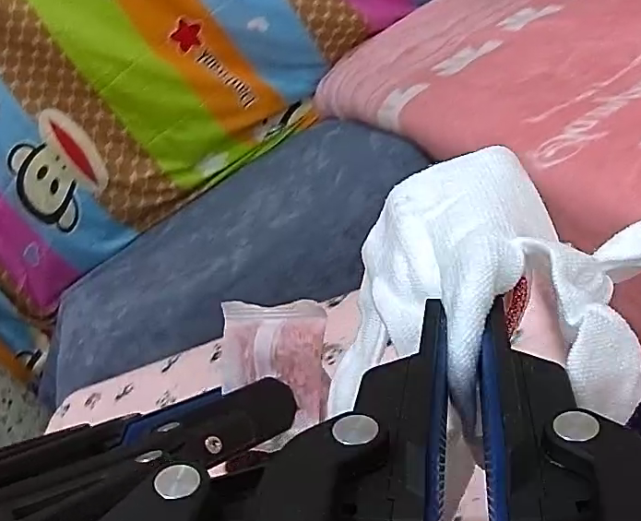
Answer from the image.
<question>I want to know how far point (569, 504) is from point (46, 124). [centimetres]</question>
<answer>107 cm.</answer>
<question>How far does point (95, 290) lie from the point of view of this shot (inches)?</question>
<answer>39 in.</answer>
